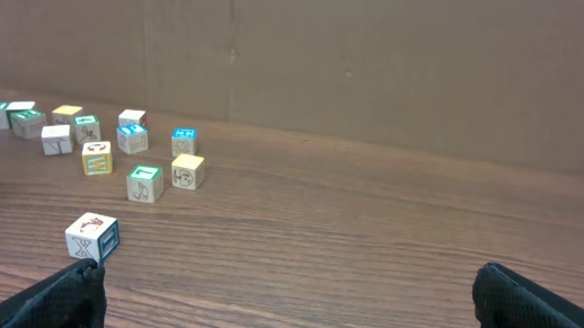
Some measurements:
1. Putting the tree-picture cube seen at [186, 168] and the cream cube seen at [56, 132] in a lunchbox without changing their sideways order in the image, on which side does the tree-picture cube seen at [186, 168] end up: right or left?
right
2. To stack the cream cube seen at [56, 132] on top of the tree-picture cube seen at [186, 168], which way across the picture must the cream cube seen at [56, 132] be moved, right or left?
right
